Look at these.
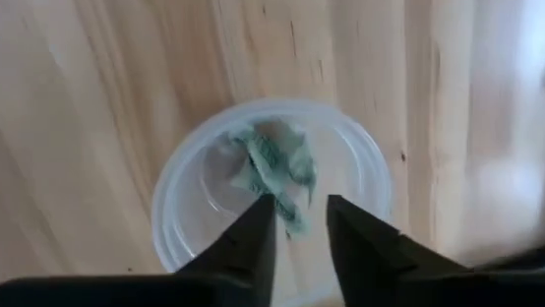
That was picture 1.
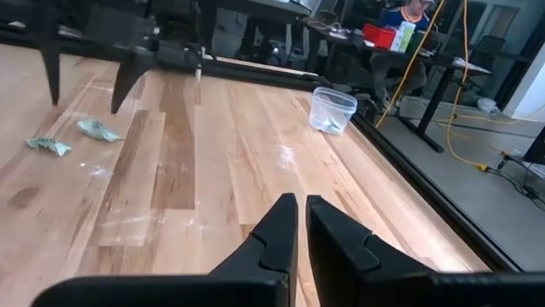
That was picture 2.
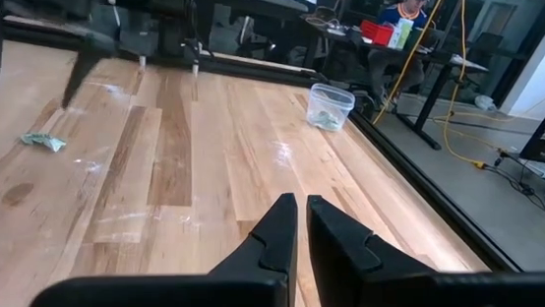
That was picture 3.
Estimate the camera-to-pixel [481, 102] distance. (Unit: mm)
~4551 millimetres.

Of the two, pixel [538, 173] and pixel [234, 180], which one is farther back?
Pixel [538, 173].

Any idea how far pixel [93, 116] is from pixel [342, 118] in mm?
~399 millimetres.

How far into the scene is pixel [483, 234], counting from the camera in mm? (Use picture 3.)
~381 millimetres.

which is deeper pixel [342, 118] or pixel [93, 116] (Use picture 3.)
Pixel [342, 118].

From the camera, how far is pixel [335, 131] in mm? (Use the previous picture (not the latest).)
~588 millimetres.

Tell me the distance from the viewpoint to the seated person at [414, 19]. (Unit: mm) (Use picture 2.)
~2663 millimetres.

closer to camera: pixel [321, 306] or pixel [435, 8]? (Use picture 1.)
Pixel [435, 8].

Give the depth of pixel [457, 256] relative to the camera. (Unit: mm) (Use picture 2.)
~358 millimetres.

